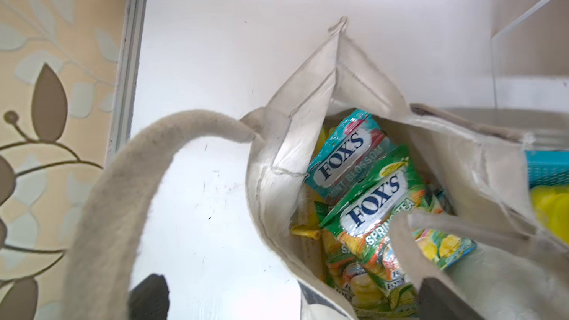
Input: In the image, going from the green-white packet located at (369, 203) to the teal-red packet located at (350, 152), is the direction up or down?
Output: Up
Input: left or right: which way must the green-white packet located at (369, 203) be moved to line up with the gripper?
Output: Left
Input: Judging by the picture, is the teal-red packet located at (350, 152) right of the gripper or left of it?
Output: Right
